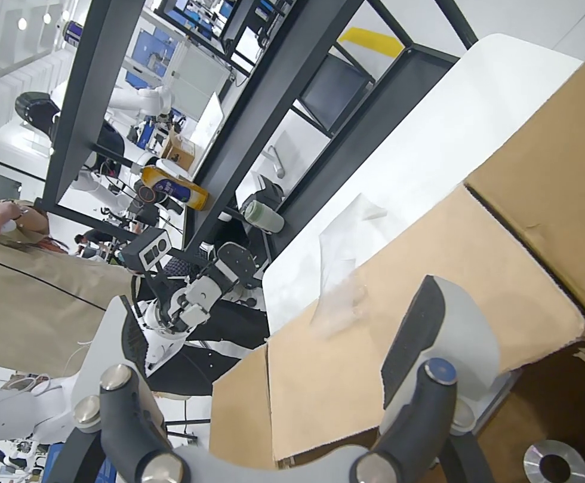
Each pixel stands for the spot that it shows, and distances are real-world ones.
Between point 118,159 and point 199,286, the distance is 32 inches.
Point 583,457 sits 7 inches from the camera.
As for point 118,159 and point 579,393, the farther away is point 118,159.
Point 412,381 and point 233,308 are 38 inches apart.
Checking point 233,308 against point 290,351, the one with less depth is point 290,351.
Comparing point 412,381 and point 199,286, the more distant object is point 199,286.
